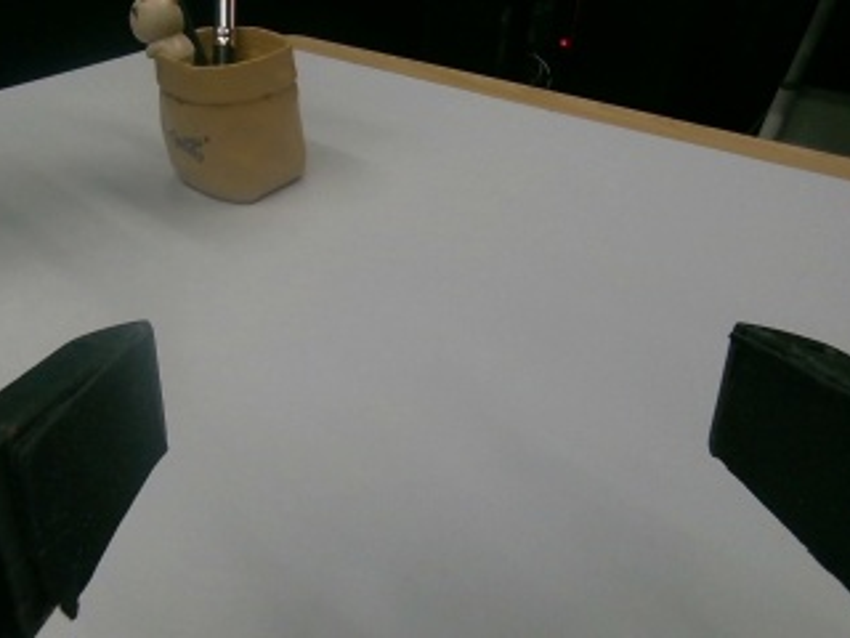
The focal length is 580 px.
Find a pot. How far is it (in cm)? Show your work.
Location: (227, 112)
Edges: (224, 64), (241, 204)
Apparent size = sqrt((241 - 224)^2 + (204 - 64)^2) = 141 px
True size ≈ 7.4 cm
Distance = focal length * true size / apparent size = 580 * 7.4 / 141 = 30.4 cm
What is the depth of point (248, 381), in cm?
22.3
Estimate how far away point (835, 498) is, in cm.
6.9
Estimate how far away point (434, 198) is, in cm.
33.3
